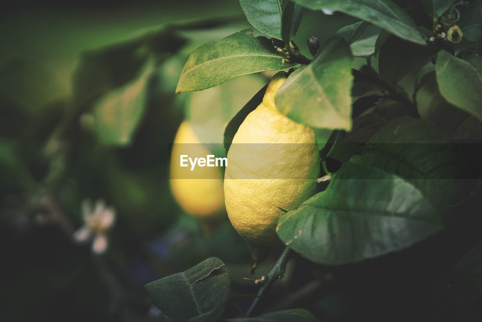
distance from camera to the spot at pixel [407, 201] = 9.0 inches
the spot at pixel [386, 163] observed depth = 10.8 inches
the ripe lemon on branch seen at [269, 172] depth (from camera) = 10.9 inches
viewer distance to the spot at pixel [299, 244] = 9.7 inches
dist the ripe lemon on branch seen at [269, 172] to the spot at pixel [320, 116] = 2.3 inches
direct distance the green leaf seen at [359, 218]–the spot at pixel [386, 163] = 2.0 inches
